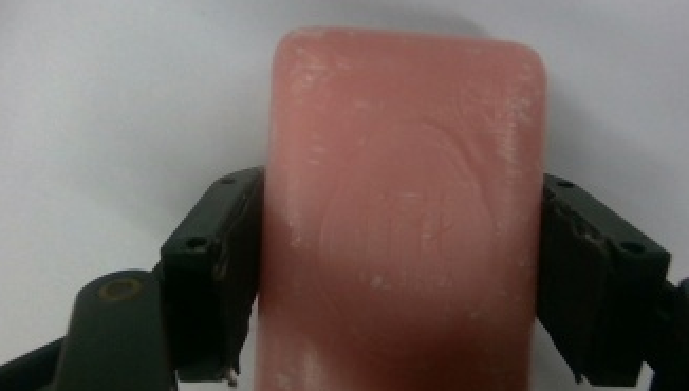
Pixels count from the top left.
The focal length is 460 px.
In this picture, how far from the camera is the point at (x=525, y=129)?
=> 7.3cm.
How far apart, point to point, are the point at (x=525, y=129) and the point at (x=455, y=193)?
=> 1.5cm.
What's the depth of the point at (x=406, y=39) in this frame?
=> 7.3cm.
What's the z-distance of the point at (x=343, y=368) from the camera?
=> 7.3cm.
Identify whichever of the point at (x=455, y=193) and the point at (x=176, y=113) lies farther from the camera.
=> The point at (x=176, y=113).
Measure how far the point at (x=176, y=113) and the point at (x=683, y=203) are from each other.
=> 12.9cm.
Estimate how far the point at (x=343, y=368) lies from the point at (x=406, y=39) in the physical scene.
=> 5.3cm.
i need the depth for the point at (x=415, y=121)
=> 7.2cm.
